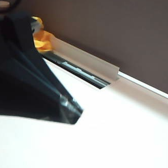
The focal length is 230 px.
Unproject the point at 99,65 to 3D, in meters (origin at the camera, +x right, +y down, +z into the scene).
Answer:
(0.058, -0.069, 0.888)

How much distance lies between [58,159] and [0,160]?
0.406 ft

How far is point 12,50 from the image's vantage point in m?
0.159

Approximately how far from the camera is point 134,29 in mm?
772

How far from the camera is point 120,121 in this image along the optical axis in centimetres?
66.0

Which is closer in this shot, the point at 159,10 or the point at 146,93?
the point at 159,10

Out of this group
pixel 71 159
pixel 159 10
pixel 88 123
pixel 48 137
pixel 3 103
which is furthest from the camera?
pixel 159 10

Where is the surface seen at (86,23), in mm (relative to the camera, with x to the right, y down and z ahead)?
(11, -230, 904)

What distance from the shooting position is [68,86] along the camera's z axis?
0.790m

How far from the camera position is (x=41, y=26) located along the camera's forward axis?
3.482ft

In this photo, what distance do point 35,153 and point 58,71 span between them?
1.345ft

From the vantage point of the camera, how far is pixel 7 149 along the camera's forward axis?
1.746ft

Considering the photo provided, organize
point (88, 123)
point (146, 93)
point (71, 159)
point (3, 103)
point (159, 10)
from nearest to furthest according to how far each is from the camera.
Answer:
point (3, 103) < point (71, 159) < point (88, 123) < point (159, 10) < point (146, 93)

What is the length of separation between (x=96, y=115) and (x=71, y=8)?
47.0 cm

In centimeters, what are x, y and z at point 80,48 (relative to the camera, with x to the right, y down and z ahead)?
(-1.6, -14.8, 97.6)

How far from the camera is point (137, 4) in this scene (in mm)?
739

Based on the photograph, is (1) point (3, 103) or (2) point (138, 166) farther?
(2) point (138, 166)

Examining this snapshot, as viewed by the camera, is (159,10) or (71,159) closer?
(71,159)

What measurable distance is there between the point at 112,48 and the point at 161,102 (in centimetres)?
26.3

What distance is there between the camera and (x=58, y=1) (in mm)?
965

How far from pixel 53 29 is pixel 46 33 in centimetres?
3.6

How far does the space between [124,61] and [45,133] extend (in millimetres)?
410

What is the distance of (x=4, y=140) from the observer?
0.554 metres
